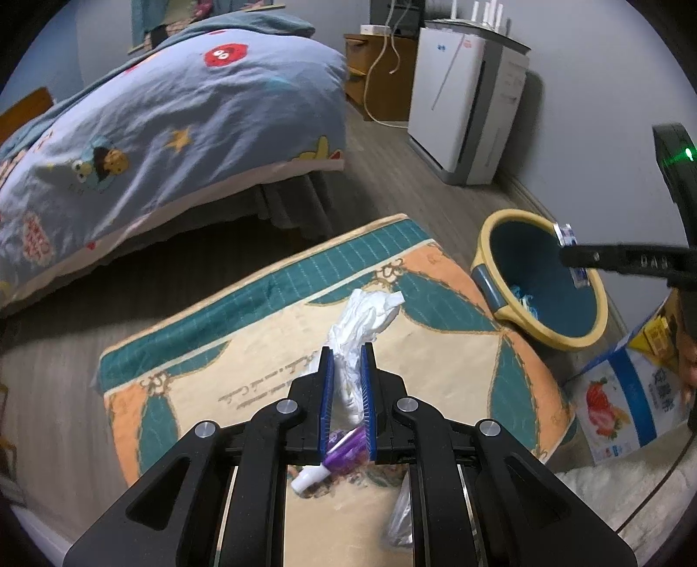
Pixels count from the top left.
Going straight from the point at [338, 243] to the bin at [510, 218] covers 293 millimeters.
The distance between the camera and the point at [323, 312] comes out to 306 millimeters.
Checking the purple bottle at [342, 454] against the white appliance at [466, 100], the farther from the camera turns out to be the white appliance.
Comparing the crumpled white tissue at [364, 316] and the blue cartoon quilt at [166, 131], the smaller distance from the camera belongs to the crumpled white tissue.
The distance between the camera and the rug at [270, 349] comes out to 278 millimeters.
